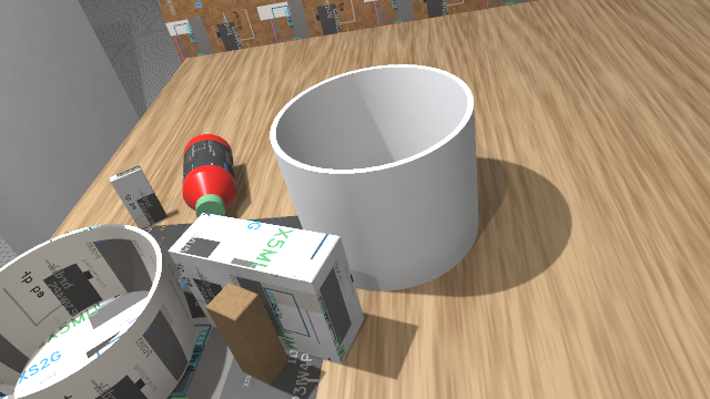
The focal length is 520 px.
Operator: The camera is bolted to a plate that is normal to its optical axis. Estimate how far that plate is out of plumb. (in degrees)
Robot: Roughly 38°.
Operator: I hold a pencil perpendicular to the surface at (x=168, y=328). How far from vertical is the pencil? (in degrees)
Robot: Roughly 87°.
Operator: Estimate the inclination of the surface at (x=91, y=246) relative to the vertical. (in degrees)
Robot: Roughly 1°.
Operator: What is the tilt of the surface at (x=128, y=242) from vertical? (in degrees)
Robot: Roughly 1°.
